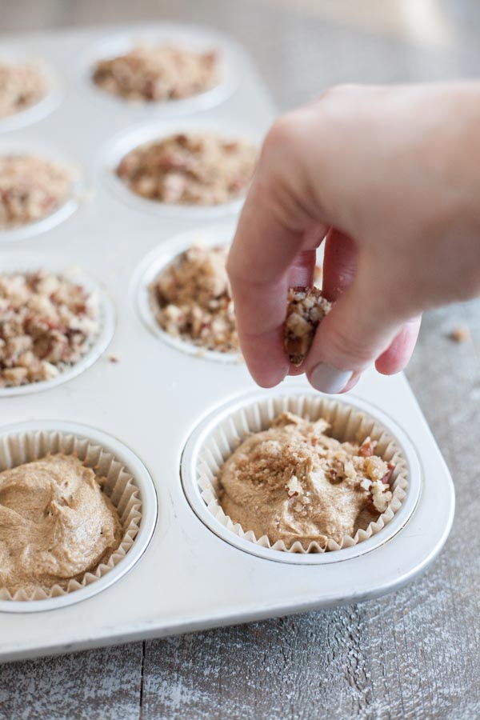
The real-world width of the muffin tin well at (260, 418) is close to 7.5 centimeters.
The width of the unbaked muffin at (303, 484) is 5.2 centimeters.
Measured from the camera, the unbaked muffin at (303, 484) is 32.5 centimeters away.
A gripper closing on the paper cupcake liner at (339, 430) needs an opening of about 6.7 centimeters.
